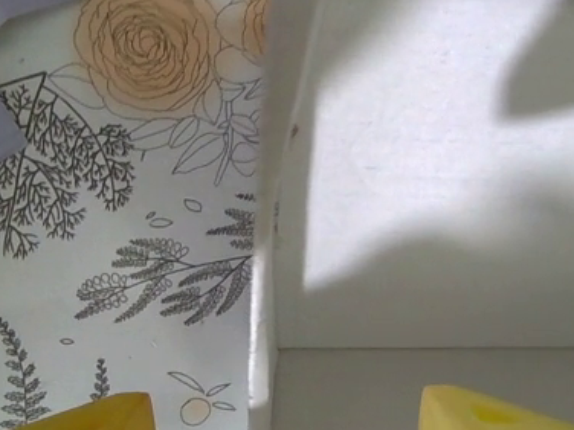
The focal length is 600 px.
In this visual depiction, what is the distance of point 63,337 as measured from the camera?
0.508ft

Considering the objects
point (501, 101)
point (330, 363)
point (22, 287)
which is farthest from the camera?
point (330, 363)

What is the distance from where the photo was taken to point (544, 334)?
177mm

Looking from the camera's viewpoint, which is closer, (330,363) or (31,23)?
(31,23)

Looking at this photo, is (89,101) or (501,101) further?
(89,101)

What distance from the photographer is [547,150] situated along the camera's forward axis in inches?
5.03

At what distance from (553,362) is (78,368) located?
13.6cm

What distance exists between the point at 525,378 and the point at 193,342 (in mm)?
96

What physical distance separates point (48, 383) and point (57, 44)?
89mm

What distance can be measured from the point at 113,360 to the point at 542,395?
4.66 inches

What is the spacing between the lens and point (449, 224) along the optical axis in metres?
0.142

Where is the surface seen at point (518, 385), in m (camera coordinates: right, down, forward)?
(0.065, 0.048, 0.169)

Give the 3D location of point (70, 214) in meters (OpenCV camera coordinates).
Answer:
(-0.057, 0.000, 0.156)

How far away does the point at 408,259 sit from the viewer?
0.493 feet

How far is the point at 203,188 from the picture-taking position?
16.9 centimetres

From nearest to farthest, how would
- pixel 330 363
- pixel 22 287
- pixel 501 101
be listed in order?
1. pixel 501 101
2. pixel 22 287
3. pixel 330 363

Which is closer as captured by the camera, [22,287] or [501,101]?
[501,101]

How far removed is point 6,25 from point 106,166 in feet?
0.143

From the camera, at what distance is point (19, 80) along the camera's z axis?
15.0cm

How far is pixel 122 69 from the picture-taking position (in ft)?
0.526

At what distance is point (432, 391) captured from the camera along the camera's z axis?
0.089 meters

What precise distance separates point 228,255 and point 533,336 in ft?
0.306

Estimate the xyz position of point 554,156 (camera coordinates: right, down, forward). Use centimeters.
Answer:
(5.8, -1.3, 12.9)
